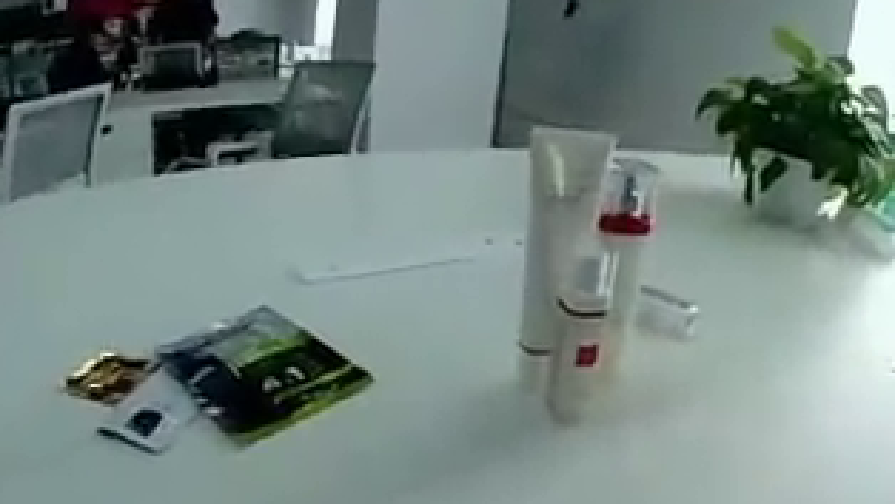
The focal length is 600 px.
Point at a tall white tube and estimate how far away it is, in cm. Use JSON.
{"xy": [565, 158], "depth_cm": 36.5}
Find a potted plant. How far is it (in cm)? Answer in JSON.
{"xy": [813, 132], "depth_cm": 94.0}
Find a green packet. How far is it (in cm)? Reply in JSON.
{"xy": [260, 374], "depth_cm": 40.4}
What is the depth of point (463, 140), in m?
3.086
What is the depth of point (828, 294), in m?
0.714
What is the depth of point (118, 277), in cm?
52.5
